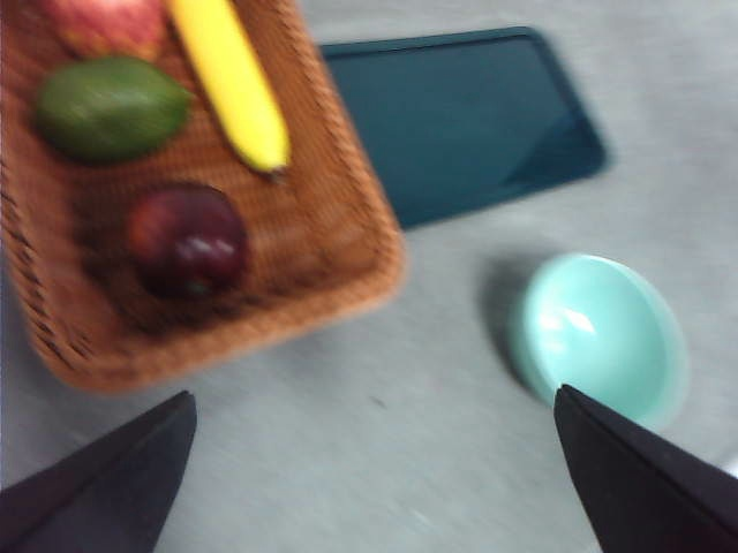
<question>How wide should I open the fingers to get around the green fruit? In centimetres, please. Return JSON.</question>
<answer>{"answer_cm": 5.7}</answer>
<question>In three-dimensional space, how far apart are the plum located at (187, 241) and the green fruit located at (110, 106)? In centimetres, please. Return JSON.</question>
<answer>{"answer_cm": 9.0}</answer>
<question>If I'm looking through this camera, how far away is the wicker basket? In centimetres, please. Return JSON.</question>
<answer>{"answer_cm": 31.0}</answer>
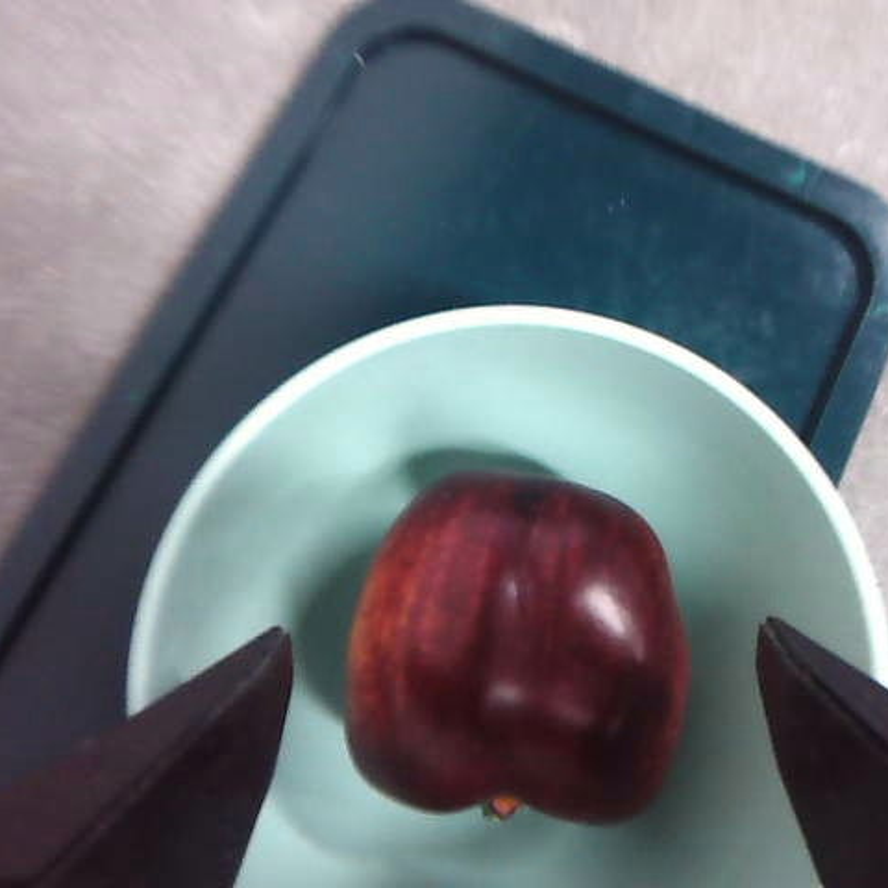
<question>How wide should I open the fingers to get around the plum? In centimetres, please. Return JSON.</question>
<answer>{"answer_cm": 6.1}</answer>
<question>In three-dimensional space, how far apart are the plum located at (518, 650) and the bowl located at (239, 535)? In centimetres, please. Return JSON.</question>
<answer>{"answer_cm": 5.8}</answer>
<question>If I'm looking through this camera, how far away is the plum? In centimetres, please. Return JSON.</question>
<answer>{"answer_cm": 14.2}</answer>
